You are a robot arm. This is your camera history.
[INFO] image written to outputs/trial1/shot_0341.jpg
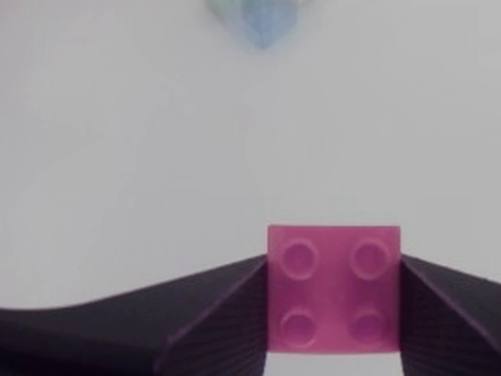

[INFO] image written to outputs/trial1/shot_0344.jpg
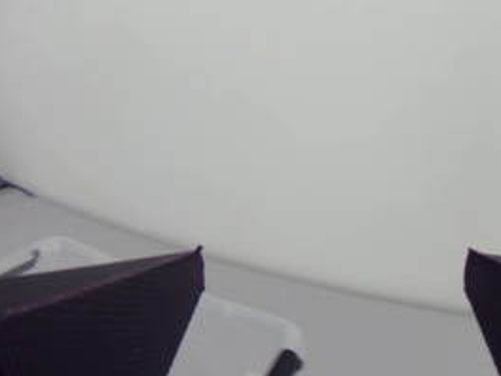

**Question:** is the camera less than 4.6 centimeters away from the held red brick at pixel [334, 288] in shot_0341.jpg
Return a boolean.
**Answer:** False

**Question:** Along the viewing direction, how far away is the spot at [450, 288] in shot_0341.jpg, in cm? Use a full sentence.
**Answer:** The distance between the lens and the spot at [450, 288] in shot_0341.jpg is 6.8 centimeters.

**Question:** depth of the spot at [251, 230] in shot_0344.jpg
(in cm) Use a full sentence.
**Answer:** The z-distance from the camera to the spot at [251, 230] in shot_0344.jpg is 76.8 centimeters.

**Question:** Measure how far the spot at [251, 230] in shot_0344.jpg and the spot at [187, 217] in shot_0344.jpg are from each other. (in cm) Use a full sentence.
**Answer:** The distance from the spot at [251, 230] in shot_0344.jpg to the spot at [187, 217] in shot_0344.jpg is 13.0 centimeters.

